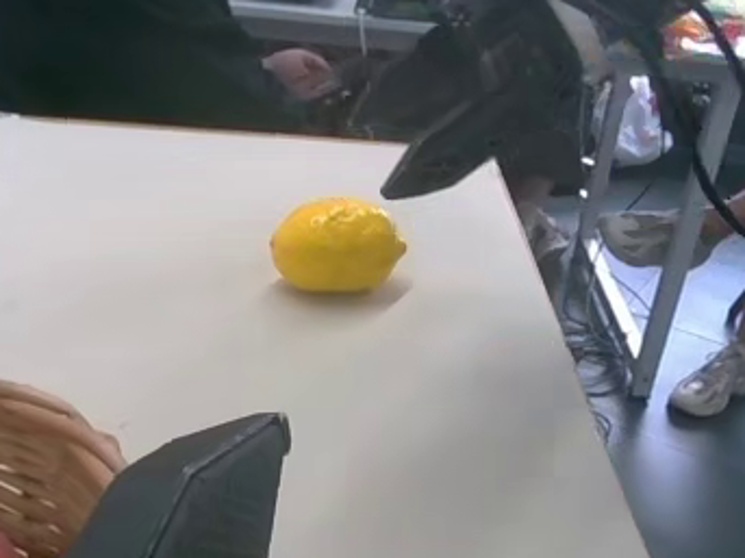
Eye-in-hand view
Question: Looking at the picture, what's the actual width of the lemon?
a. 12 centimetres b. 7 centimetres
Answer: b.

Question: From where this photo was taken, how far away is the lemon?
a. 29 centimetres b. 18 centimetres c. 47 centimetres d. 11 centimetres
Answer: c.

